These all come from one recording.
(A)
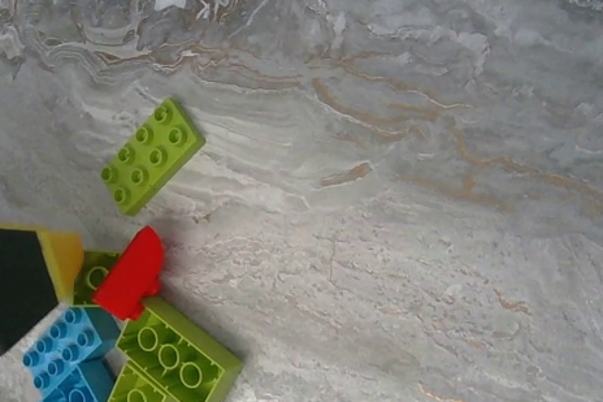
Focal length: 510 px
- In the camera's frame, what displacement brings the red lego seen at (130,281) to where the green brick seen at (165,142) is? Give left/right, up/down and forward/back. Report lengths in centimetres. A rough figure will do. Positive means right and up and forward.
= [+1, +8, +2]
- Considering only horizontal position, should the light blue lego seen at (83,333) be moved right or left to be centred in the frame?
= right
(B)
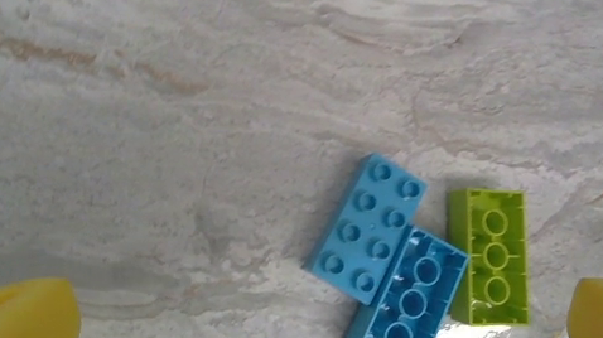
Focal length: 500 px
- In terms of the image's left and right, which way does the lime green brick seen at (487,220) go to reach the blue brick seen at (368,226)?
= left
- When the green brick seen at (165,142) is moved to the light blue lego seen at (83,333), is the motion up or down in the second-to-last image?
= down
